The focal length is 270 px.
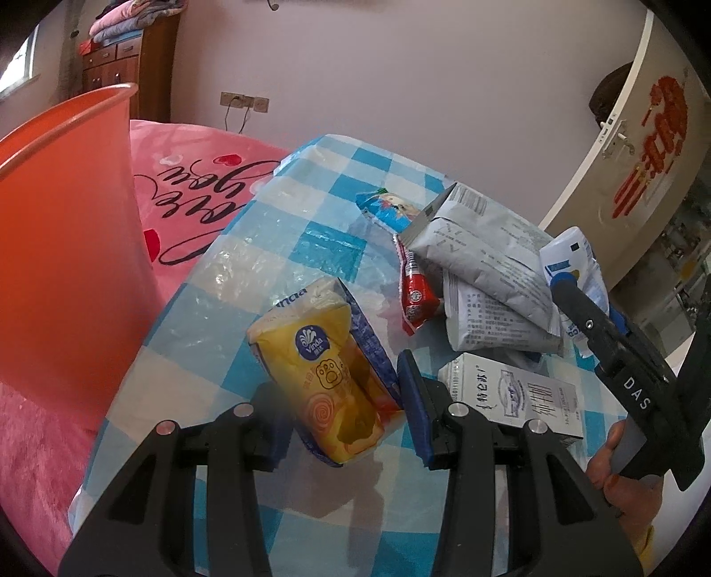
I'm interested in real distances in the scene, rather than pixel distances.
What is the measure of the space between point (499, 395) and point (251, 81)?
1.716m

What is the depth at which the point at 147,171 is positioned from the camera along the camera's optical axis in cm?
38.9

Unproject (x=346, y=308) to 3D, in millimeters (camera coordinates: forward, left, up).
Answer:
(116, 2, -8)

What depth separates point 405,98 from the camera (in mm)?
1071

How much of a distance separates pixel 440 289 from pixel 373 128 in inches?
52.39

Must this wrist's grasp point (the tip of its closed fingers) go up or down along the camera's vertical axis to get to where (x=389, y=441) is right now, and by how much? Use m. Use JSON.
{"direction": "down", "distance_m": 0.058}

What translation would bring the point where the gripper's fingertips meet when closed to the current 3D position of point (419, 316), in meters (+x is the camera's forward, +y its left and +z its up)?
(0.055, -0.047, 0.016)

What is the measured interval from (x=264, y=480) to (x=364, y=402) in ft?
0.253

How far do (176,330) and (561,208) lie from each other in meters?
1.260

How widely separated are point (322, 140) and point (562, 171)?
4.679 ft

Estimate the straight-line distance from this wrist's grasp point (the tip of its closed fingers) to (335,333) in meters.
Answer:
0.026

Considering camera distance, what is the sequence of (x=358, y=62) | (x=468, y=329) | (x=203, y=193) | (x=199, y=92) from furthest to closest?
(x=199, y=92), (x=358, y=62), (x=203, y=193), (x=468, y=329)

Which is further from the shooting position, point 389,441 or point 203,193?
point 203,193

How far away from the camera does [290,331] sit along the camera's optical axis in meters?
0.101

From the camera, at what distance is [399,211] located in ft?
0.768

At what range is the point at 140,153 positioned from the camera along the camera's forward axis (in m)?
0.414

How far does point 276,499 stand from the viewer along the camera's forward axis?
0.109 metres

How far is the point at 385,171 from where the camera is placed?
0.361m

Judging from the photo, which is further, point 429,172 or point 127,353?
point 429,172

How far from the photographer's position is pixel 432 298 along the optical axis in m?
0.186

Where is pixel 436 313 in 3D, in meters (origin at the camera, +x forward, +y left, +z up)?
(0.190, -0.061, -0.017)

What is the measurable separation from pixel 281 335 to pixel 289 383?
0.018 metres

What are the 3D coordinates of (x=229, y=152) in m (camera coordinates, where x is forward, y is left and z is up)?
(0.485, 0.259, 0.293)

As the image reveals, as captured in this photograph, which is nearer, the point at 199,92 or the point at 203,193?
the point at 203,193

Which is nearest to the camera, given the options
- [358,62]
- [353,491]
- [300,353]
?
[300,353]

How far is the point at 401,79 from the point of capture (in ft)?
3.280

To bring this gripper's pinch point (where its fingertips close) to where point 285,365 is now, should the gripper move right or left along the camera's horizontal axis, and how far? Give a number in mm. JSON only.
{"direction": "left", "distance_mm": 24}
